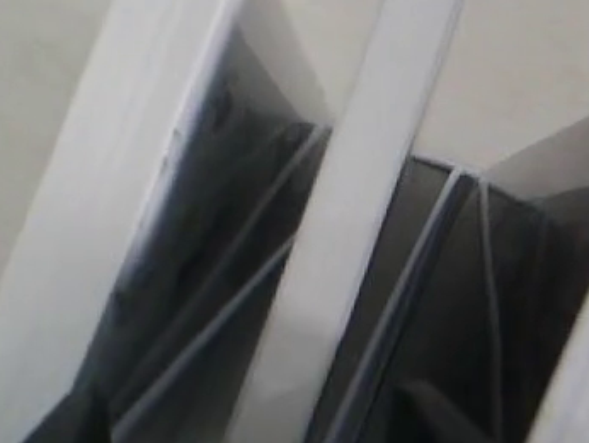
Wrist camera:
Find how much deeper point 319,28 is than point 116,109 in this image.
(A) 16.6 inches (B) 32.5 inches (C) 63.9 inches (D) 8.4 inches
D
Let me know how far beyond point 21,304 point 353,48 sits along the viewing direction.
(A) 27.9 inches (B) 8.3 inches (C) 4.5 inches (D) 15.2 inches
B
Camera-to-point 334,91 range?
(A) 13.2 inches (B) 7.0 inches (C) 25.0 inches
A
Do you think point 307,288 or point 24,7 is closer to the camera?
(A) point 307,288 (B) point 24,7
A
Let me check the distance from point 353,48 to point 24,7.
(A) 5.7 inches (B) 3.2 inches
A
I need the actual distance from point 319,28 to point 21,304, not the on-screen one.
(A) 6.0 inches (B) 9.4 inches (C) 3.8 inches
B
